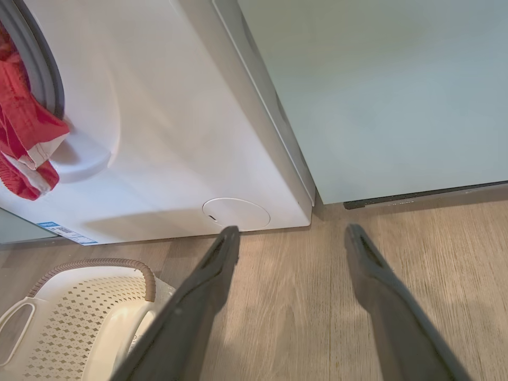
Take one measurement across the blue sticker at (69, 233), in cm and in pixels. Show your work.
Real size ≈ 11.1 cm
Edges: (42, 222), (92, 244)
Size in pixels = √((92 − 42)² + (244 − 222)²) = 55 px
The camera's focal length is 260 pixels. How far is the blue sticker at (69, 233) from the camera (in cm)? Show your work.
Depth = focal length × real size ÷ size in pixels = 260 × 11.1 ÷ 55 = 52.5 cm
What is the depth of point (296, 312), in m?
0.394
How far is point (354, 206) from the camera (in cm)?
43.1
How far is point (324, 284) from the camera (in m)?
0.403
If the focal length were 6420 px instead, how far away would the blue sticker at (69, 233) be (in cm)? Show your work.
Depth = focal length × real size ÷ size in pixels = 6420 × 11.1 ÷ 55 = 1295.7 cm
